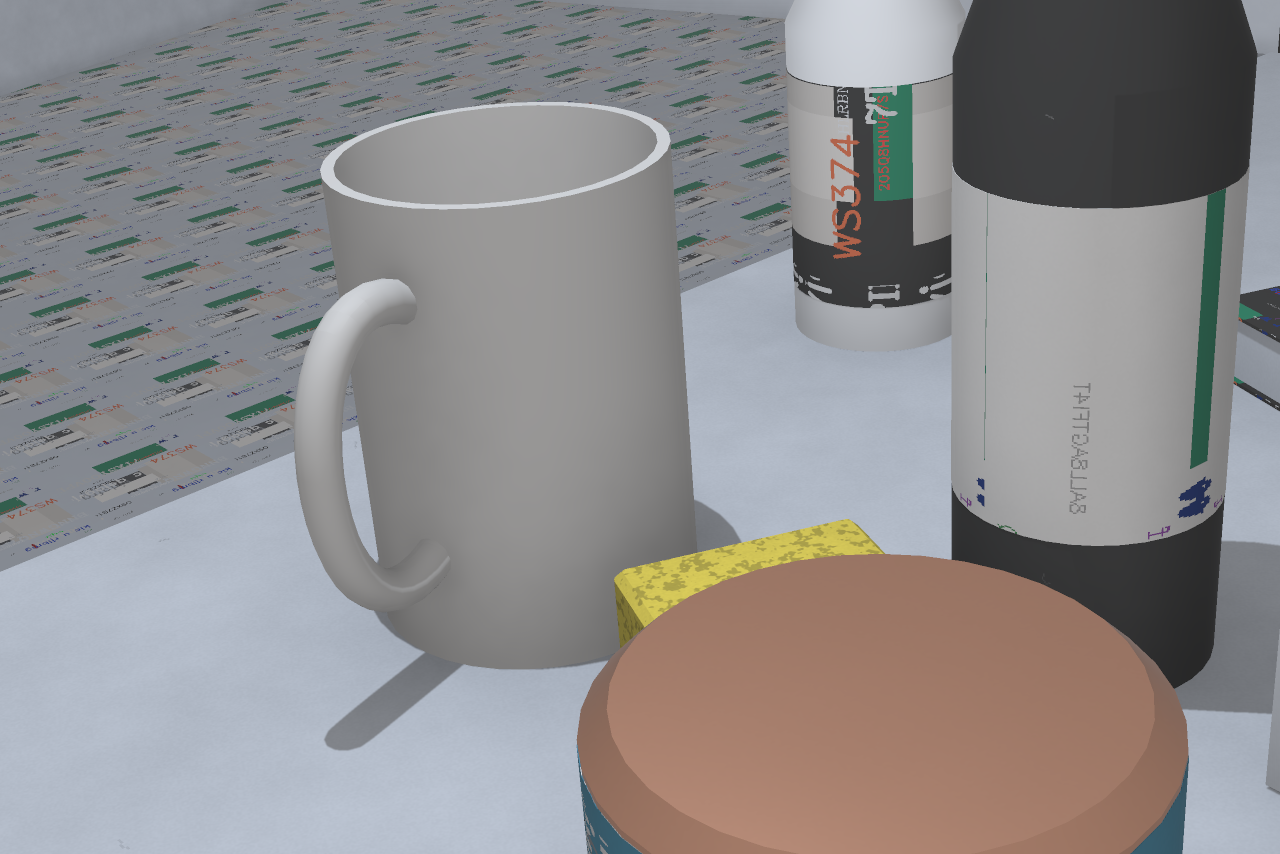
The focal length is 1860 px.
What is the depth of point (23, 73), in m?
3.95
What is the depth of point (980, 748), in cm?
21.4
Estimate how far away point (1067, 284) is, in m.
0.37
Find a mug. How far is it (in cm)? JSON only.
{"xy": [501, 377], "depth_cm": 40.6}
